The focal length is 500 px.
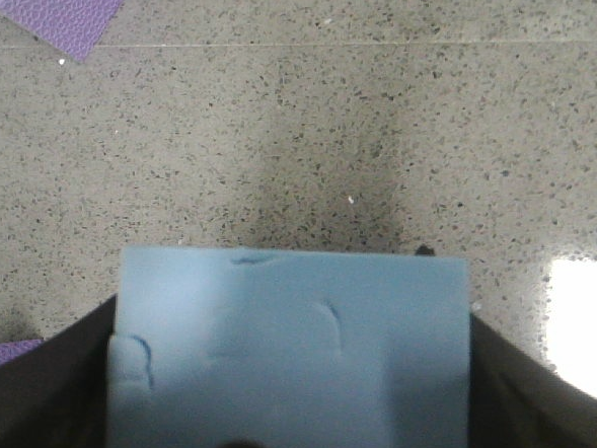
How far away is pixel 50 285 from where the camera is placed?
282mm

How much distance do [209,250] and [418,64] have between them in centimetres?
18.8

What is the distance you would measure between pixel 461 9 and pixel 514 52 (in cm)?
3.3

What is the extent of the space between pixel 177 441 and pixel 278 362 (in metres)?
0.02

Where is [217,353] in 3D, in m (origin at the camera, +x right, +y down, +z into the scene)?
(-0.013, 0.021, 0.082)

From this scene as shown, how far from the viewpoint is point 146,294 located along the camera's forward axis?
0.08 metres

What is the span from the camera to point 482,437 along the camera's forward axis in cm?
8.5

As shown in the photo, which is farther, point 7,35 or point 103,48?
point 7,35

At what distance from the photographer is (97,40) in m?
0.30

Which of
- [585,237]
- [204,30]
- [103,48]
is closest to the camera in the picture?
[585,237]

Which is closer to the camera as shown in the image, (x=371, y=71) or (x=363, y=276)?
(x=363, y=276)

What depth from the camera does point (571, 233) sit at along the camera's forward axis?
0.20 meters

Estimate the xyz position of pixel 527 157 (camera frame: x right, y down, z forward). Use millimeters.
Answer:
(99, -29, 215)

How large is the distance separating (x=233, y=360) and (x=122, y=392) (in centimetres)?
1.9

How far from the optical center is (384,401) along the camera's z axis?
81 mm

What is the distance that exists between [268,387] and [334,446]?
0.01m

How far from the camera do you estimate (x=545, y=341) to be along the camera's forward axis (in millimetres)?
202

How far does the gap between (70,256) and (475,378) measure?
0.822ft

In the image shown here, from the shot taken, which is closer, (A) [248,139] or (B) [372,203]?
(B) [372,203]

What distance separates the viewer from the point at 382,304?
8.2 centimetres

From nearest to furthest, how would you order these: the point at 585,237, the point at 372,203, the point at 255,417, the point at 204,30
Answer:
the point at 255,417 < the point at 585,237 < the point at 372,203 < the point at 204,30

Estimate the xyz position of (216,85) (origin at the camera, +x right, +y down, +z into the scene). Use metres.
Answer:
(-0.045, -0.076, 0.270)

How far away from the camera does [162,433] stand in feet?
0.27
